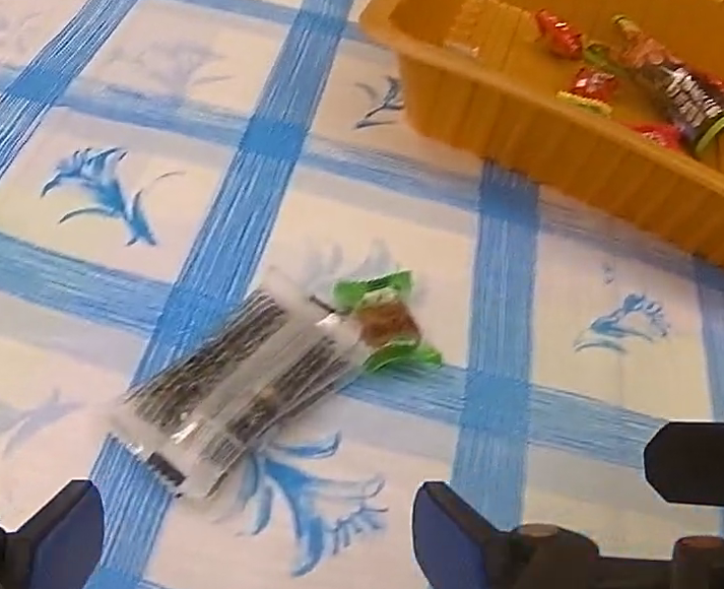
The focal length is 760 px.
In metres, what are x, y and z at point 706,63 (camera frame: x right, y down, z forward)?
(0.231, -0.151, 0.449)

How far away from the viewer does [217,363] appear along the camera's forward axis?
24.6 centimetres

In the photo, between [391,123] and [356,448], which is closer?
[356,448]

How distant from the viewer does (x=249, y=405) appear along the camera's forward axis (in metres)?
0.238

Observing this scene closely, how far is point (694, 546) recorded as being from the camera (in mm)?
92

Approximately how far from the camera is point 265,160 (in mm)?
341

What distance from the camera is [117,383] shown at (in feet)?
0.842

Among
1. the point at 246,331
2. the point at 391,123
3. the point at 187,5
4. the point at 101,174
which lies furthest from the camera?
the point at 187,5

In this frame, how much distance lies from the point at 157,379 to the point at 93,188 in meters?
0.111

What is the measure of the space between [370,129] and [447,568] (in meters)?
0.283

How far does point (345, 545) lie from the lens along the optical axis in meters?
0.238

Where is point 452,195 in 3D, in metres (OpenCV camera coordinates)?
(0.043, -0.046, 0.352)

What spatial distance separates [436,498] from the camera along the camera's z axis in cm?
12.8

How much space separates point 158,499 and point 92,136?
0.179 meters

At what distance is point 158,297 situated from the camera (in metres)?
0.283

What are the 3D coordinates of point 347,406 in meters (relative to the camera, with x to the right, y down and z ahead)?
(-0.005, 0.040, 0.271)

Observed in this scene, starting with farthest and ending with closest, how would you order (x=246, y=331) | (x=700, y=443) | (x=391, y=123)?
(x=391, y=123), (x=246, y=331), (x=700, y=443)

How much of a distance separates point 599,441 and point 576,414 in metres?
0.014

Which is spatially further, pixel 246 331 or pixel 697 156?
pixel 697 156

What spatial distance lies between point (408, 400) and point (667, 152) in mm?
154

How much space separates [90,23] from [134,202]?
144mm

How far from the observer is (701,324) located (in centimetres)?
33.6

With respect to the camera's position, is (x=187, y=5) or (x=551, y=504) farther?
(x=187, y=5)
